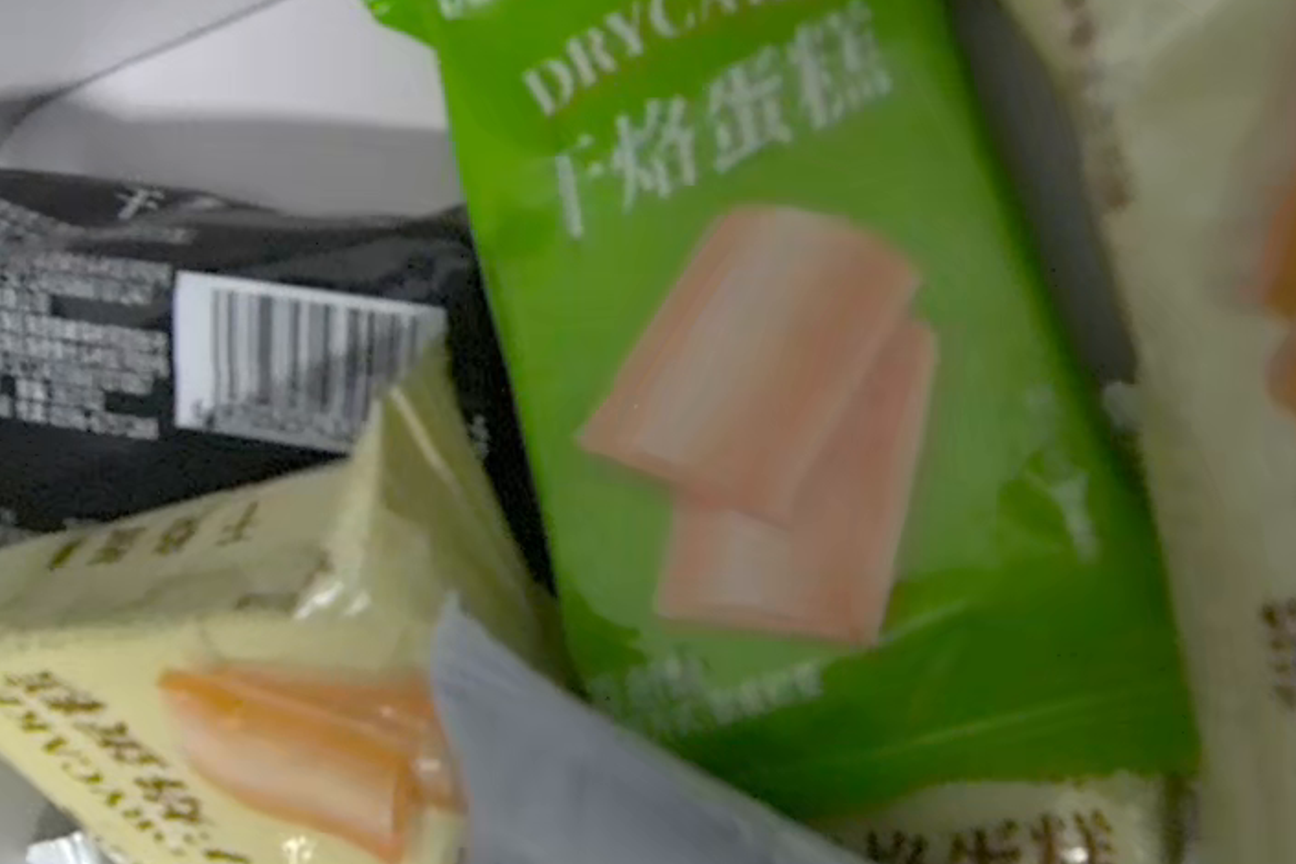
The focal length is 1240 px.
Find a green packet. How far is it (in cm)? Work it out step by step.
Location: (846, 513)
Edges: (507, 350), (1015, 214)
Size in pixels = √((1015 - 507)² + (350 - 214)²) = 526 px
Physical size ≈ 4.2 cm
Depth = focal length × physical size / size in pixels = 1240 × 4.2 / 526 = 9.9 cm
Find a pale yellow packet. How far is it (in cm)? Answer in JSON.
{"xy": [184, 659], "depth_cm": 11.0}
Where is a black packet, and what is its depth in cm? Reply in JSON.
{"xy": [61, 414], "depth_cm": 12.6}
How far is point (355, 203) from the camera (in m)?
0.140
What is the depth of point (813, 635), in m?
0.097
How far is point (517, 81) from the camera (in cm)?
10.3
